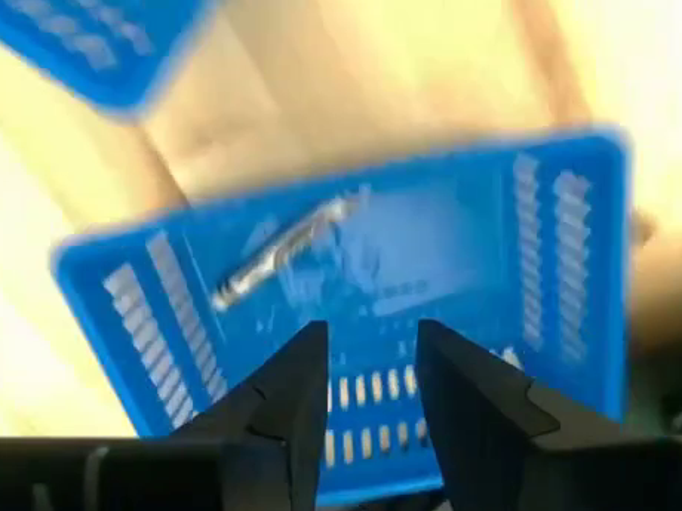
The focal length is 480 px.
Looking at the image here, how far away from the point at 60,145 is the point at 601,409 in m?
0.205

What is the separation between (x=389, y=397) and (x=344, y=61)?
0.424 feet

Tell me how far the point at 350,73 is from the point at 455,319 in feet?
0.350

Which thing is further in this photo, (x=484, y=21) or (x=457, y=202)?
(x=457, y=202)

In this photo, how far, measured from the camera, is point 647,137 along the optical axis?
0.569 ft

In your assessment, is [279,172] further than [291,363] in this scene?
Yes

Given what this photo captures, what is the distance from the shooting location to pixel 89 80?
108mm

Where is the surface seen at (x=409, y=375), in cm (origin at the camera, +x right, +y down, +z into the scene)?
(2.9, 5.1, 20.4)

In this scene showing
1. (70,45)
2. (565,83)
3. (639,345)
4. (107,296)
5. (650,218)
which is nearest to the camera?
(70,45)

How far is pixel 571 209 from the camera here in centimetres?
14.3

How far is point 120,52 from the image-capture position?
0.402 ft

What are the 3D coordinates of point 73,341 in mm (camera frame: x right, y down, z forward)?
(-115, 37, 204)

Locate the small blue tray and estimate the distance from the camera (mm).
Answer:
(350,302), 197 mm

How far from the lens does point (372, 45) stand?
0.520 feet

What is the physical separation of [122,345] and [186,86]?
0.288 ft

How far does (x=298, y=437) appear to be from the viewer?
6.3 cm

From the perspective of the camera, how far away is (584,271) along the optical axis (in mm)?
145

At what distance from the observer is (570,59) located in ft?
0.531
